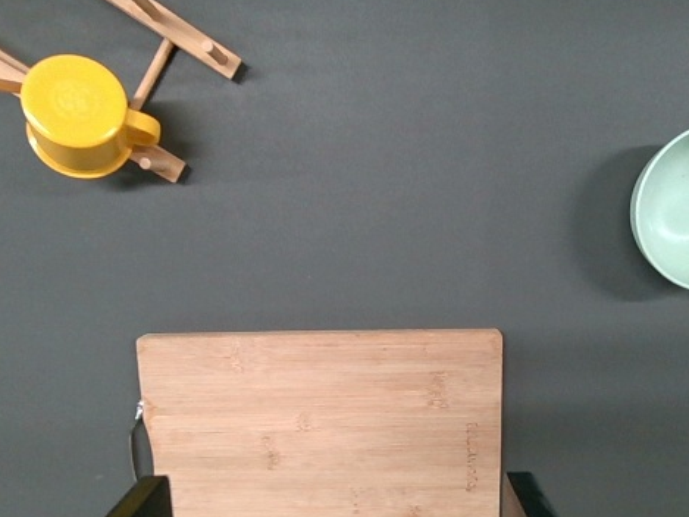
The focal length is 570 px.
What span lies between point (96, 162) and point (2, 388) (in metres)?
0.262

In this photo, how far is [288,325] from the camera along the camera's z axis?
0.525 m

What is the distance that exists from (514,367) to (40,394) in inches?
17.75

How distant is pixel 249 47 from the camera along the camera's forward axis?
0.503 metres

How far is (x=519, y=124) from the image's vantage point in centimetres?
49.1

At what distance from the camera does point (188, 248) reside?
0.525m

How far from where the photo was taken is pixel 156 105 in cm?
51.4

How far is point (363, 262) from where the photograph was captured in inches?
20.23

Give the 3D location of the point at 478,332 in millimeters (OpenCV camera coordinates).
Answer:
(119, 66, 499)

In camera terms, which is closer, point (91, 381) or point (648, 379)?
point (648, 379)

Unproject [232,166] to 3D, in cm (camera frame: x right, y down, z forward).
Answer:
(-9.8, -8.0, 51.4)

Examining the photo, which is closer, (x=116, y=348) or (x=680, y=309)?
(x=680, y=309)

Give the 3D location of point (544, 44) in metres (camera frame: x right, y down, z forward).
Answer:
(0.169, -0.181, 0.483)

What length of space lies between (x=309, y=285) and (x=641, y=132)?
0.320 metres

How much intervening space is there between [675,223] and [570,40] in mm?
182

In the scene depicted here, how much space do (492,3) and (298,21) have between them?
164 mm

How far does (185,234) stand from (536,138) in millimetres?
322

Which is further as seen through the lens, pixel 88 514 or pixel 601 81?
pixel 88 514

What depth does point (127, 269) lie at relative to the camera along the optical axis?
20.91 inches

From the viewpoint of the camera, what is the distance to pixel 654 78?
0.478 meters

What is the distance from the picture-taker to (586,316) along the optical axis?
0.503 m
